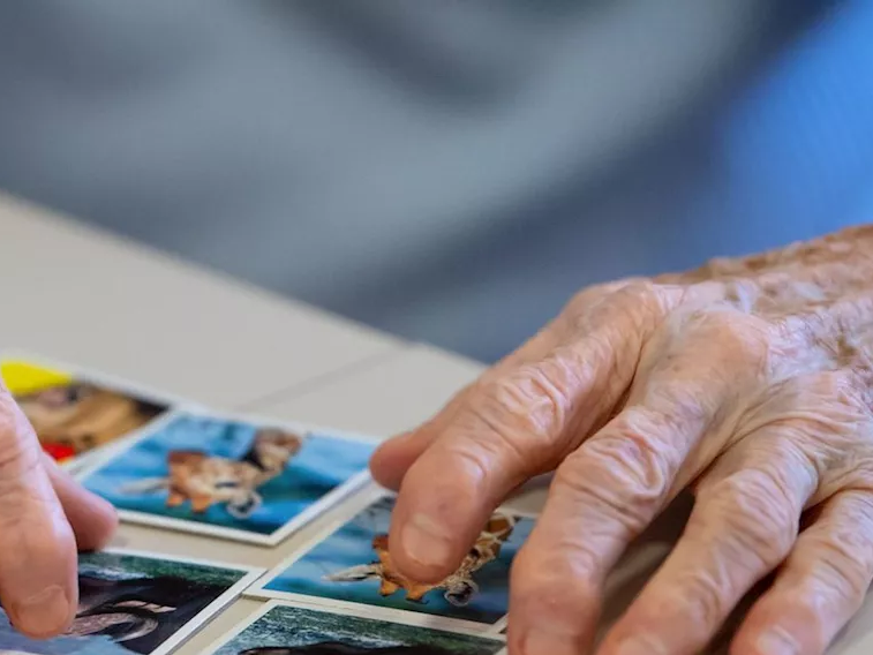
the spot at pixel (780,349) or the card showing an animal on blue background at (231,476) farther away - the card showing an animal on blue background at (231,476)
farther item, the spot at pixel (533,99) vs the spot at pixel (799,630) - the spot at pixel (533,99)
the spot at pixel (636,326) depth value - 40.1 cm
